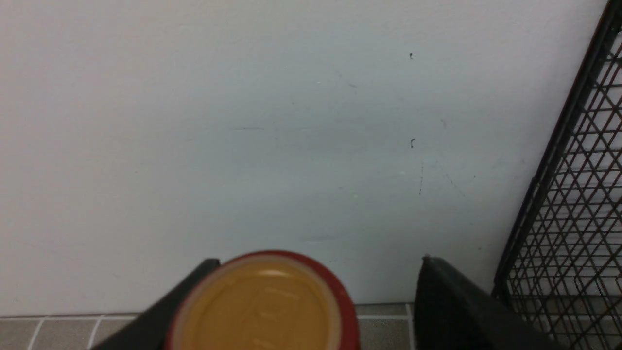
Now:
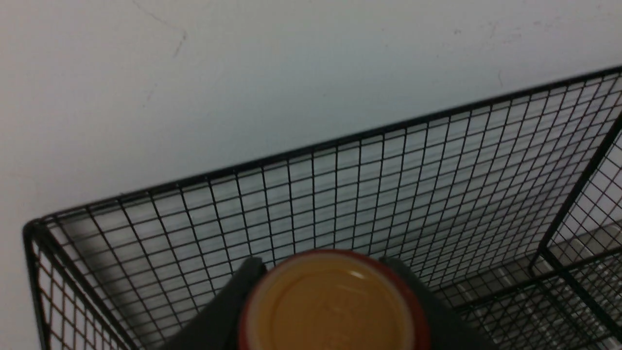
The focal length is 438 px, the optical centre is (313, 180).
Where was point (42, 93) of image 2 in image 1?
out of view
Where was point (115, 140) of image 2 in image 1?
out of view
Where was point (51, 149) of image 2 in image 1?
out of view
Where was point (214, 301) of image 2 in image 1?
on the gripper
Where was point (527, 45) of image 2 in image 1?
out of view
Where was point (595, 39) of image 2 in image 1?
out of view
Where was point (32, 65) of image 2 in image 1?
out of view
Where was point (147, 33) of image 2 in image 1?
out of view
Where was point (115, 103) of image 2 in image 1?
out of view
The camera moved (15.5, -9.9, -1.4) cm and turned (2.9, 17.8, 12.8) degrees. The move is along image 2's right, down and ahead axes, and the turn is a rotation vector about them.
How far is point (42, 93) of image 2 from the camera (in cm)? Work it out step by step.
Match in image 1: out of view, so can't triangulate
Estimated depth ~ 16.1 cm
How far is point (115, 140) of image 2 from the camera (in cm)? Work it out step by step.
Match in image 1: out of view, so can't triangulate
Estimated depth ~ 18.3 cm
